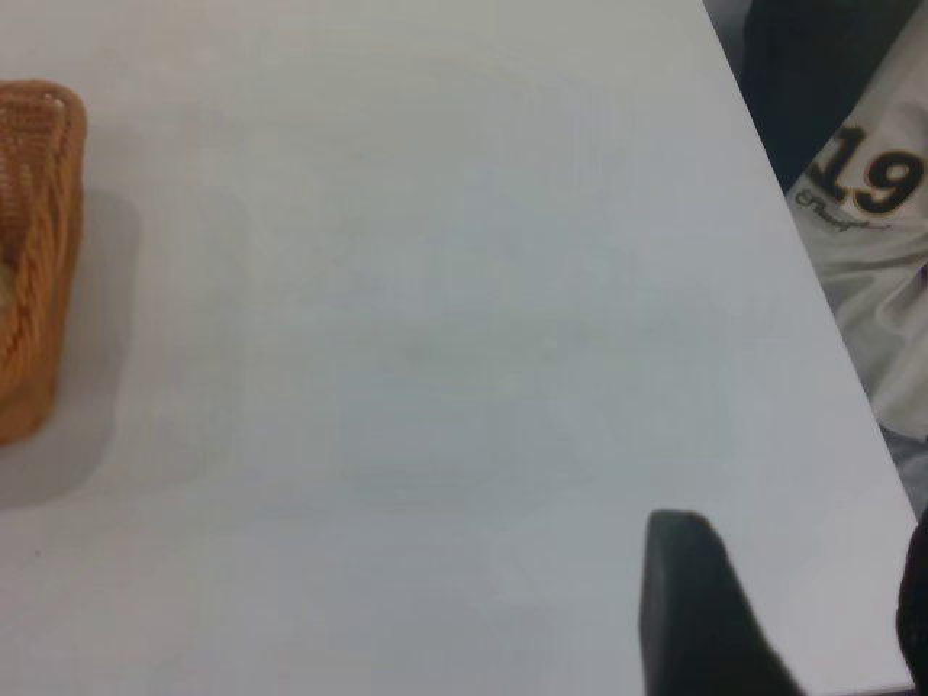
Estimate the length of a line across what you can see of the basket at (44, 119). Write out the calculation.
Real size ≈ 17.8 cm
Edges: (43, 81), (43, 422)
Size in pixels = 422 - 81 = 341 px
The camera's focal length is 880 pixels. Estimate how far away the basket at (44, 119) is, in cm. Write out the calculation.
Distance = focal length * real size / size in pixels = 880 * 17.8 / 341 = 45.9 cm
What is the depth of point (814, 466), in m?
0.471
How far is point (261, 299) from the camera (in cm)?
50.7
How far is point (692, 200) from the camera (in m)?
0.568
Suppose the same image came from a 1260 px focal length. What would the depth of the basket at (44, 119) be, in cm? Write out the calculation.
Distance = focal length * real size / size in pixels = 1260 * 17.8 / 341 = 65.8 cm
